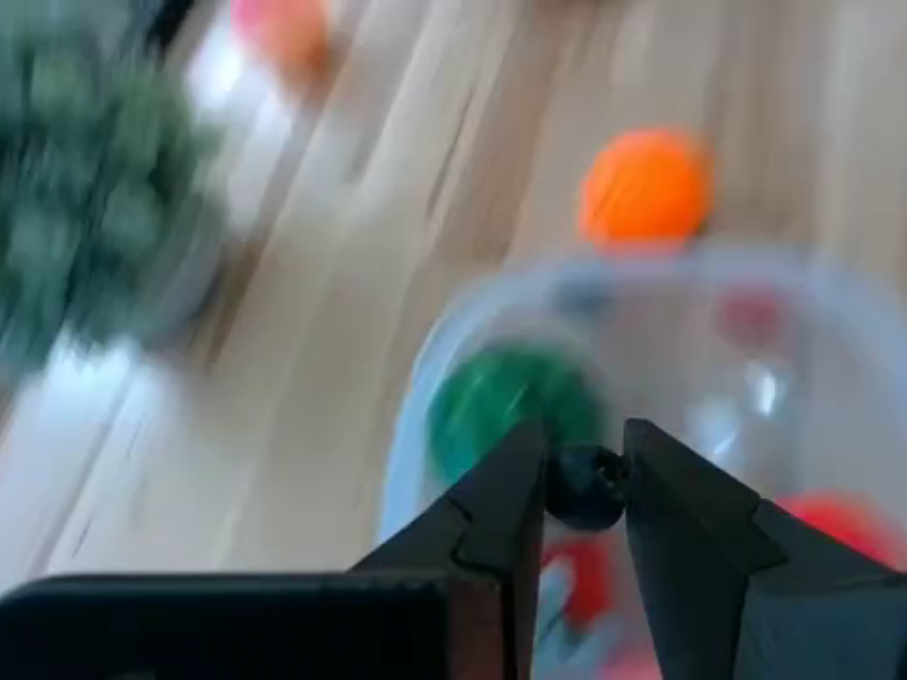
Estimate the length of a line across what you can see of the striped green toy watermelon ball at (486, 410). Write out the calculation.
Actual size ≈ 5.4 cm
Edge pixels: (427, 427), (589, 382)
Apparent size = √((589 − 427)² + (427 − 382)²) = 168 px
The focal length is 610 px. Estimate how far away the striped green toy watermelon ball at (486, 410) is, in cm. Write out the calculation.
Depth = focal length × actual size ÷ apparent size = 610 × 5.4 ÷ 168 = 19.6 cm
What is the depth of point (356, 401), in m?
0.272
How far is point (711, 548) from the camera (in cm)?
6.5
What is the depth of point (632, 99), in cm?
30.5
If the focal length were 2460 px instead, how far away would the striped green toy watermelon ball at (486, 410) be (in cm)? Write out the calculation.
Depth = focal length × actual size ÷ apparent size = 2460 × 5.4 ÷ 168 = 79.1 cm
